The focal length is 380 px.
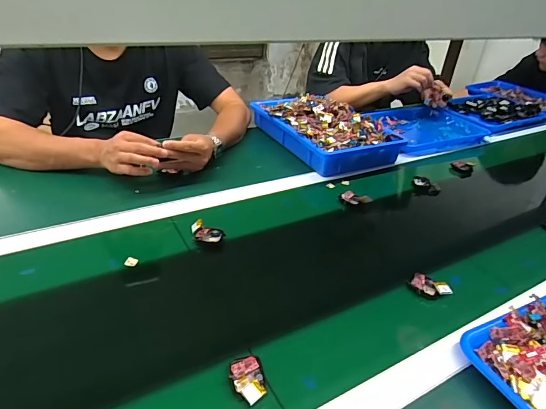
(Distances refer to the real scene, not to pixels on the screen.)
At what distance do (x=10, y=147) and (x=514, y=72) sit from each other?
1.836m

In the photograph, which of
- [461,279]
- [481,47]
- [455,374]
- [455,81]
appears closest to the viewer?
[455,374]

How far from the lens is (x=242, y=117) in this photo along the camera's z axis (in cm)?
94.9

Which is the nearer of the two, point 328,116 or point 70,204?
point 70,204

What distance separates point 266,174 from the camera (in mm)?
826

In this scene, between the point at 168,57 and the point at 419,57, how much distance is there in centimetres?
90.9

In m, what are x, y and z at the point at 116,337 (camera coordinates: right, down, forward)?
(-0.338, 0.289, 0.830)

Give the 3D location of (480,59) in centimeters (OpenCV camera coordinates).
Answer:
(115.5, -80.7, 213.4)

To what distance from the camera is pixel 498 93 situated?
1444 mm

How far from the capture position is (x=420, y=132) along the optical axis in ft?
3.946

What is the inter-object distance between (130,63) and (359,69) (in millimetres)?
718

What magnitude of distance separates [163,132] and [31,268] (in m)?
0.588

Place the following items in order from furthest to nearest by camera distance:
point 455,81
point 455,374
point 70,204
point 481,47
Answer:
point 455,81 → point 481,47 → point 70,204 → point 455,374

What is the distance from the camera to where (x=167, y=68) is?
3.151 ft

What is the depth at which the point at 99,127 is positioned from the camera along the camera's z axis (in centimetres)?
95.6

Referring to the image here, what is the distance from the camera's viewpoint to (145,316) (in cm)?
87.5

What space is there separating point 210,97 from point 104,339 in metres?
0.644

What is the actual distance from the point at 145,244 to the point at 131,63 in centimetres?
53.4

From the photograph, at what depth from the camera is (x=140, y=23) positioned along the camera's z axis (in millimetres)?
930

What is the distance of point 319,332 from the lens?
51.7 cm

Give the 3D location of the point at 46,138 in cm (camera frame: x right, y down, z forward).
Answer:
(-43.6, -12.7, 73.6)

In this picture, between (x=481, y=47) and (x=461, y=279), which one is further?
(x=481, y=47)

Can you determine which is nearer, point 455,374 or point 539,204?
point 455,374
